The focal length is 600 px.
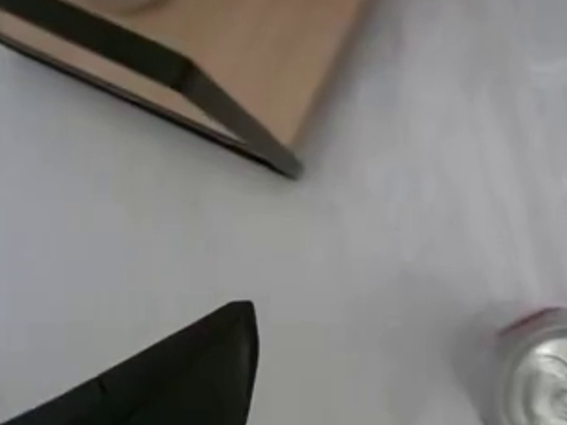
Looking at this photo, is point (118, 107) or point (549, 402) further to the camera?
point (118, 107)

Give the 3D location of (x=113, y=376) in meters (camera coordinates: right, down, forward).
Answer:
(-0.022, 0.021, 0.082)

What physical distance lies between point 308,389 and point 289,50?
0.187 metres

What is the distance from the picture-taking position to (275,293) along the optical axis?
353 millimetres

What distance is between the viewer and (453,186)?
34.1 centimetres

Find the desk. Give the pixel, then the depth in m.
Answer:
(407, 148), 0.350 m

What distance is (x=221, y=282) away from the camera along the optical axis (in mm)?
361

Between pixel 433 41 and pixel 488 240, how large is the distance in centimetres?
12.5

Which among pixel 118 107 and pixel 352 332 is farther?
pixel 118 107

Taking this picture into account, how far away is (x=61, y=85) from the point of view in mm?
401

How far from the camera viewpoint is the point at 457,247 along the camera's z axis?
33.5cm

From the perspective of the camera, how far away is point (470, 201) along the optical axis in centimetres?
33.8

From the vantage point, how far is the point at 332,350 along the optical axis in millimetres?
341

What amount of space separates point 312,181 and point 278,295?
70 mm

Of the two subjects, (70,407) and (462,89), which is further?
(462,89)

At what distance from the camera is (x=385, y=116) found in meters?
0.356

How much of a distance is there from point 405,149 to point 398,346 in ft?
0.377

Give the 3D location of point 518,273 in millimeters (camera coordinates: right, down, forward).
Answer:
(134, 35, 326)
